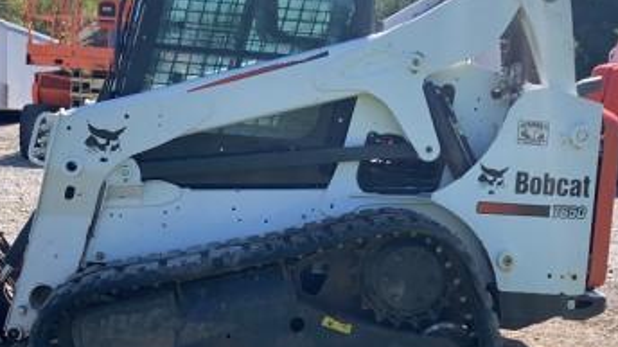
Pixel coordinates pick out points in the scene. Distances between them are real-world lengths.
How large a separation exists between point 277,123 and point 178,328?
1.19 metres

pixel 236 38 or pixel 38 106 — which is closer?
pixel 236 38

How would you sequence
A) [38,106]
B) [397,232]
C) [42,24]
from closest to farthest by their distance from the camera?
1. [397,232]
2. [38,106]
3. [42,24]

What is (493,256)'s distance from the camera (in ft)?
17.6

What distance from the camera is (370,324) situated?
5.03m

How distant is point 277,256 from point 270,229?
38 cm

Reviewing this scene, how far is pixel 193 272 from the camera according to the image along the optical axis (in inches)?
192

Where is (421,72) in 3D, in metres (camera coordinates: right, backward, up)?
(0.58, -5.27, 0.52)

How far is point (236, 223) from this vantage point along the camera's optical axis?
17.4 feet

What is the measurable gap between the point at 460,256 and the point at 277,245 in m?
0.91

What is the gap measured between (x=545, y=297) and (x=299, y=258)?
142 centimetres

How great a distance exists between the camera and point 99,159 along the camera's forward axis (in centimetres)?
512

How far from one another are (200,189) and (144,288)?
62 cm

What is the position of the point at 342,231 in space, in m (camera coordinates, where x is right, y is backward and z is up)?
(0.16, -4.94, -0.28)

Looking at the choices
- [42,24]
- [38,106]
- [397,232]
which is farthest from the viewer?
[42,24]

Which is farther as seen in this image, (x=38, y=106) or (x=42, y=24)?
(x=42, y=24)

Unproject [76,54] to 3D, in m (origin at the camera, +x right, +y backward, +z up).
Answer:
(-4.47, -19.62, 2.28)

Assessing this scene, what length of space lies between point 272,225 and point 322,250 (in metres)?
0.42

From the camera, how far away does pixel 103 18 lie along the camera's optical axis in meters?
20.7

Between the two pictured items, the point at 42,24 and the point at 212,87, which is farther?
the point at 42,24

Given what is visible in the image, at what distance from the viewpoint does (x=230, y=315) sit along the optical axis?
497cm

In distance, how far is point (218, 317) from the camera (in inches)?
196

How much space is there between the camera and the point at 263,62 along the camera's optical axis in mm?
5383
